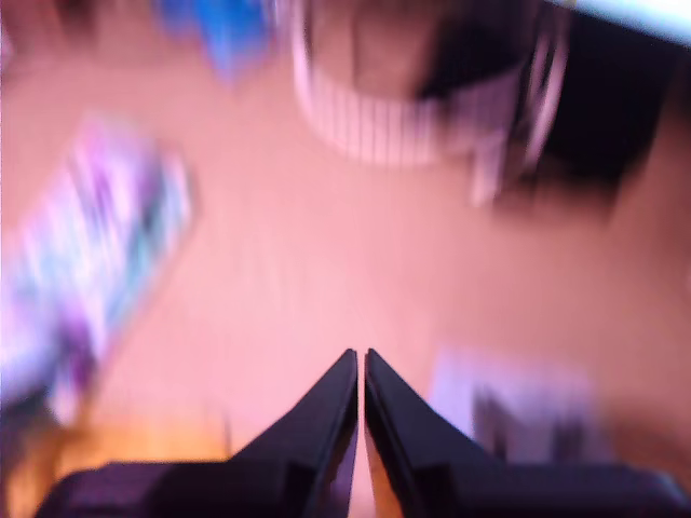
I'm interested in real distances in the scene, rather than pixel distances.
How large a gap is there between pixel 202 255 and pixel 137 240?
0.153 feet

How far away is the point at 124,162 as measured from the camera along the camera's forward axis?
382 mm

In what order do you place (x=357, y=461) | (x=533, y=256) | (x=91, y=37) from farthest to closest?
(x=91, y=37)
(x=533, y=256)
(x=357, y=461)

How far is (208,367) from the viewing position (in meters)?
0.325

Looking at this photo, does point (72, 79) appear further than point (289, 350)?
Yes

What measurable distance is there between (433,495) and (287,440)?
31mm

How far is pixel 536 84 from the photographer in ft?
1.276

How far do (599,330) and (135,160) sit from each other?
362 mm

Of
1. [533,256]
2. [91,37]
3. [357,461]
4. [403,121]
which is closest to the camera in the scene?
[357,461]

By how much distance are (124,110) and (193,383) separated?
0.837 feet

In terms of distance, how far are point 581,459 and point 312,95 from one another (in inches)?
13.20

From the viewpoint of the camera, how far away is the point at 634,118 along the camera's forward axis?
37.5 centimetres

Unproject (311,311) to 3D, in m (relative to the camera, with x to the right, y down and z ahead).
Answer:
(-0.029, 0.034, 0.339)

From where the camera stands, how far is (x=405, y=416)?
0.093 meters

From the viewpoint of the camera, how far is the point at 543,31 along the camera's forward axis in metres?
0.406

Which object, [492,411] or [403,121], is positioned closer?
[492,411]

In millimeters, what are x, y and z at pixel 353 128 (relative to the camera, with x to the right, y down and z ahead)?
(1, -110, 405)

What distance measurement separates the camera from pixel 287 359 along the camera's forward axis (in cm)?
32.5

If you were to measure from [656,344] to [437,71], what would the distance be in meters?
0.266

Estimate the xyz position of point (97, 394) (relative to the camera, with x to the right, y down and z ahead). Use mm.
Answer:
(-167, 87, 322)

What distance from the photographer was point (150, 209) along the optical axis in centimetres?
36.3

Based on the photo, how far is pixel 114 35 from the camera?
469 mm

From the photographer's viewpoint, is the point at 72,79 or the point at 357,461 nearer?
the point at 357,461
